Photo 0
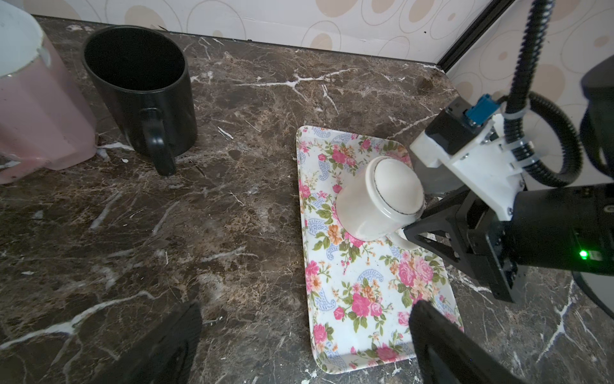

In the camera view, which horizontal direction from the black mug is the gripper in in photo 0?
Right.
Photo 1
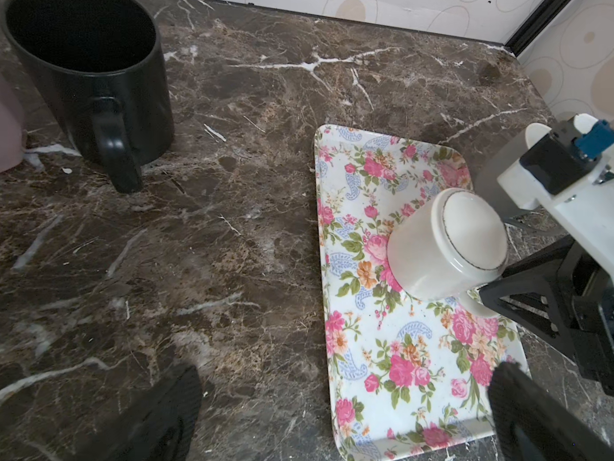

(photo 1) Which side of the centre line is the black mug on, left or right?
Left.
